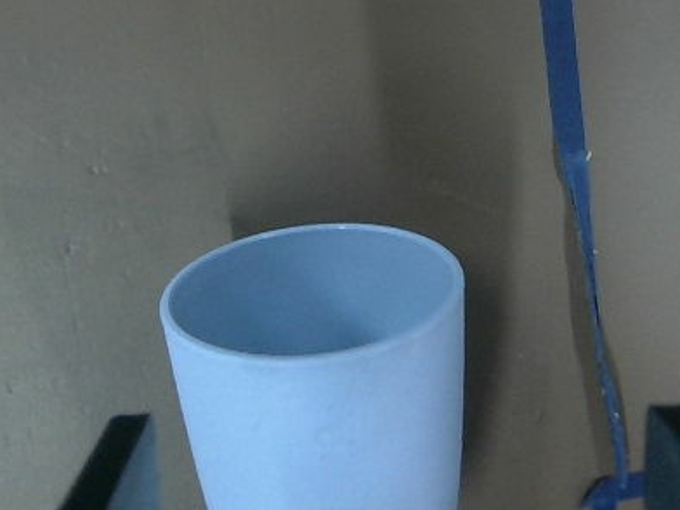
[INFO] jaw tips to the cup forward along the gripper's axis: 0.09 metres
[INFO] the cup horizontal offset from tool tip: 0.02 metres to the left
